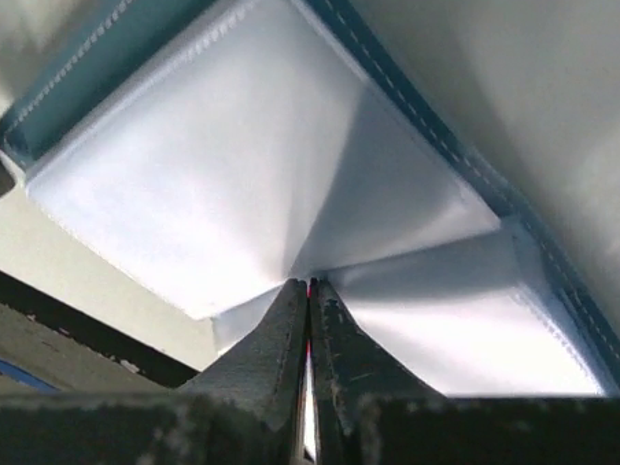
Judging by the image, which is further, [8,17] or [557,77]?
[8,17]

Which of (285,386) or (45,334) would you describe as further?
(45,334)

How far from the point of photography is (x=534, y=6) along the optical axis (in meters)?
0.088

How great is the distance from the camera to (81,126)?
0.125 metres

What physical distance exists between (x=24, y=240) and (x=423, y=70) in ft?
0.495

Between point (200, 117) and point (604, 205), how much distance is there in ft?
0.249

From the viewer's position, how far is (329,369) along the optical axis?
0.291ft

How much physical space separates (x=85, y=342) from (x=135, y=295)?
0.169 feet

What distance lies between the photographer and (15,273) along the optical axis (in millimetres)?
213

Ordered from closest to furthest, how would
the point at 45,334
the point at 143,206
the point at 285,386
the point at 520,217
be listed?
1. the point at 285,386
2. the point at 520,217
3. the point at 143,206
4. the point at 45,334

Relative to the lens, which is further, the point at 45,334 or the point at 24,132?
the point at 45,334

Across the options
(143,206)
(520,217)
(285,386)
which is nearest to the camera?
(285,386)

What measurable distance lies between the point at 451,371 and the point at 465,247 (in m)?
0.039

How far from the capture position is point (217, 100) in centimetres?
10.7

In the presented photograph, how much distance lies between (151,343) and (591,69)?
6.67 inches

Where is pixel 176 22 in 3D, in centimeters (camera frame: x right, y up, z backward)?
(-2.4, 3.8, -10.6)

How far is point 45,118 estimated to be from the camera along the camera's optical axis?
0.435ft

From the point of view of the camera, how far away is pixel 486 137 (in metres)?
0.106

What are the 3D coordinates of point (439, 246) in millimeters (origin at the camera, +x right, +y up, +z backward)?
(26, -3, -117)

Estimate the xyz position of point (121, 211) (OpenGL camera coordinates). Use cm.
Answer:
(-4.4, 0.5, -13.9)

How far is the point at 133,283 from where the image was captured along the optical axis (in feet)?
0.617

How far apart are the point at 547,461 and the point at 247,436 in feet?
0.065

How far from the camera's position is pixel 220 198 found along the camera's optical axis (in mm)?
126
